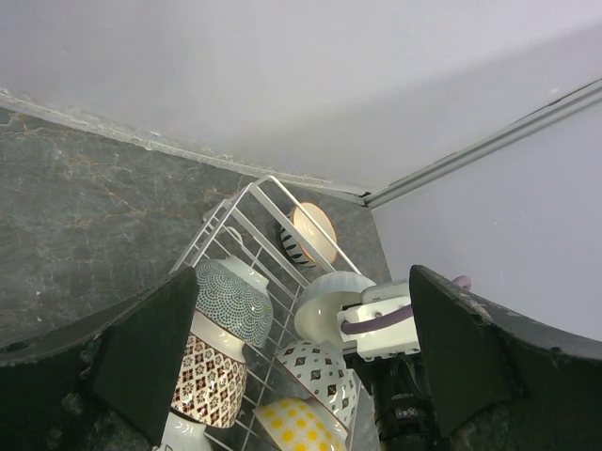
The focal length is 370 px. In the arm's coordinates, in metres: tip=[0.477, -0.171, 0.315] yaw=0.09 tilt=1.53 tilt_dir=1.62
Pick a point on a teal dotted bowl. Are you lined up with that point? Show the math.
Teal dotted bowl: pixel (232, 299)
Going straight down, the gripper lands at: (55, 387)
Offset right in the image: about 0.081 m
Offset up in the image: about 0.067 m
Image right, in the arm's axes = (cos(yaw), sin(yaw)) = (cos(0.09), sin(0.09)) = (0.996, 0.090)
Image up, in the arm's axes = (-sin(yaw), cos(yaw)) = (-0.090, 0.996)
Move = offset right * image right + offset up * image up = 0.081 * (0.996, 0.090) + 0.067 * (-0.090, 0.996) = (0.075, 0.074) m
Goal = tip + move = (0.477, -0.171) + (0.075, 0.074) = (0.552, -0.097) m
Distance to move = sqrt(0.075^2 + 0.074^2) = 0.105 m
Lined up (within 0.02 m)? 0.105 >= 0.02, so no
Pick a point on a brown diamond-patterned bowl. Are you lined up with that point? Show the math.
Brown diamond-patterned bowl: pixel (209, 381)
Going straight down, the gripper lands at: (55, 387)
Offset right in the image: about 0.068 m
Offset up in the image: about -0.005 m
Image right, in the arm's axes = (cos(yaw), sin(yaw)) = (cos(0.09), sin(0.09)) = (0.996, 0.090)
Image up, in the arm's axes = (-sin(yaw), cos(yaw)) = (-0.090, 0.996)
Move = offset right * image right + offset up * image up = 0.068 * (0.996, 0.090) + (-0.005) * (-0.090, 0.996) = (0.068, 0.001) m
Goal = tip + move = (0.477, -0.171) + (0.068, 0.001) = (0.545, -0.170) m
Distance to move = sqrt(0.068^2 + 0.001^2) = 0.068 m
Lined up (within 0.02 m)? 0.068 >= 0.02, so no
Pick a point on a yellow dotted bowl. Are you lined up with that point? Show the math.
Yellow dotted bowl: pixel (292, 423)
Going straight down, the gripper lands at: (55, 387)
Offset right in the image: about 0.179 m
Offset up in the image: about -0.021 m
Image right, in the arm's axes = (cos(yaw), sin(yaw)) = (cos(0.09), sin(0.09)) = (0.996, 0.090)
Image up, in the arm's axes = (-sin(yaw), cos(yaw)) = (-0.090, 0.996)
Move = offset right * image right + offset up * image up = 0.179 * (0.996, 0.090) + (-0.021) * (-0.090, 0.996) = (0.180, -0.005) m
Goal = tip + move = (0.477, -0.171) + (0.180, -0.005) = (0.657, -0.176) m
Distance to move = sqrt(0.180^2 + (-0.005)^2) = 0.180 m
Lined up (within 0.02 m)? 0.180 >= 0.02, so no
